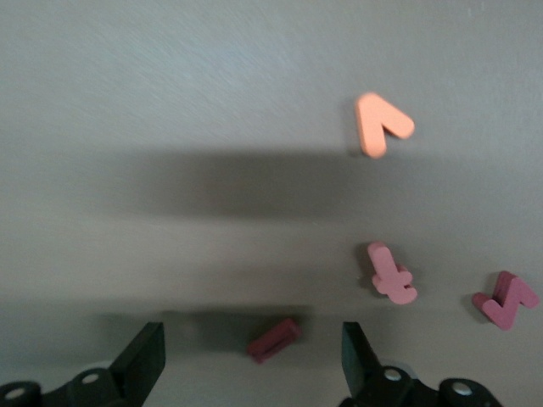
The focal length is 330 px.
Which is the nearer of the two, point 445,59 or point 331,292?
point 445,59

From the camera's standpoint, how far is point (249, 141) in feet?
0.469

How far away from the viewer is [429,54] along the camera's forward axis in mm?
139

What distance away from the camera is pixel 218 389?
0.173m

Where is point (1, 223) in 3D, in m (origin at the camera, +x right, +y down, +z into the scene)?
(-0.121, 0.007, 0.144)

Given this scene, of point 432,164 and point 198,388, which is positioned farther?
point 198,388

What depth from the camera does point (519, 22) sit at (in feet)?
0.453

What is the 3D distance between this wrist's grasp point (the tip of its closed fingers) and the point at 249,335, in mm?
4

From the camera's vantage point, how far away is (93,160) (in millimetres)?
140

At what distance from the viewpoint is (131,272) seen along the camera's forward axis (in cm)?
15.4

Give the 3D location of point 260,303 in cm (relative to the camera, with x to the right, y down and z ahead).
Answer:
(-0.7, 4.8, 16.2)

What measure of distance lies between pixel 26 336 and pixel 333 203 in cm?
16.1

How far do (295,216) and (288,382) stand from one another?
92 mm

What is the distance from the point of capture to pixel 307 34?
13.4 cm

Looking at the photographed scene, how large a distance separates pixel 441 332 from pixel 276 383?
0.302ft

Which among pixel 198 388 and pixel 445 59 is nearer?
pixel 445 59

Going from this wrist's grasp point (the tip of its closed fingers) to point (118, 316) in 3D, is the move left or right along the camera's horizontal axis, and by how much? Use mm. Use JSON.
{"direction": "left", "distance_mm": 65}

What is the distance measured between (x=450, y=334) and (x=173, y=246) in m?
0.151

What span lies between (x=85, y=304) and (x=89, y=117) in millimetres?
88

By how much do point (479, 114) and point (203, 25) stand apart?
126 mm

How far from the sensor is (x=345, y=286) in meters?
0.163

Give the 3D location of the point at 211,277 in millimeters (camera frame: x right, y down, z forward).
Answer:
(-30, 34, 157)

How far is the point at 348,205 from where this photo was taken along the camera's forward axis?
0.501 feet

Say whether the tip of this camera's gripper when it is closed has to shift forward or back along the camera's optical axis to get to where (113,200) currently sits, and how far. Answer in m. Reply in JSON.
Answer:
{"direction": "back", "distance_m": 0.019}

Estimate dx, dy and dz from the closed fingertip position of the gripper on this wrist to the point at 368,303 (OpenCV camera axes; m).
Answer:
(0.058, -0.014, 0.002)
